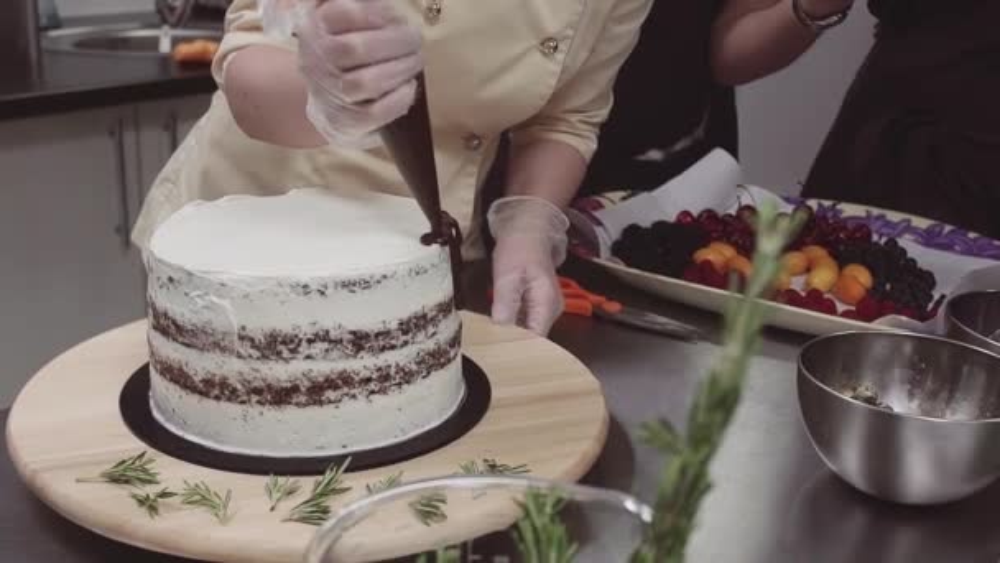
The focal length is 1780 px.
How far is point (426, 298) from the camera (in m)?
1.24
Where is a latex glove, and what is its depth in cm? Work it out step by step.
Location: (527, 262)
Opposite edges: (525, 196), (530, 330)
Size in the image = √((530 - 525)² + (330 - 196)²) = 134 px
Physical size ≈ 11.2 cm
Depth = focal length · physical size / size in the image = 1780 · 11.2 / 134 = 148.8 cm
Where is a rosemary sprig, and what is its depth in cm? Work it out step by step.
Location: (129, 473)
Opposite edges: (76, 479), (155, 469)
Size in the image = √((155 - 76)² + (479 - 469)²) = 80 px
Physical size ≈ 5.2 cm
Depth = focal length · physical size / size in the image = 1780 · 5.2 / 80 = 115.7 cm
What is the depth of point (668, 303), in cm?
155.6
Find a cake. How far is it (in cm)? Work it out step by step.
Location: (300, 325)
Opposite edges: (148, 315), (458, 331)
Size in the image = √((458 - 148)² + (331 - 315)²) = 310 px
Physical size ≈ 21.1 cm
Depth = focal length · physical size / size in the image = 1780 · 21.1 / 310 = 121.2 cm
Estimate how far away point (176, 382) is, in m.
1.23
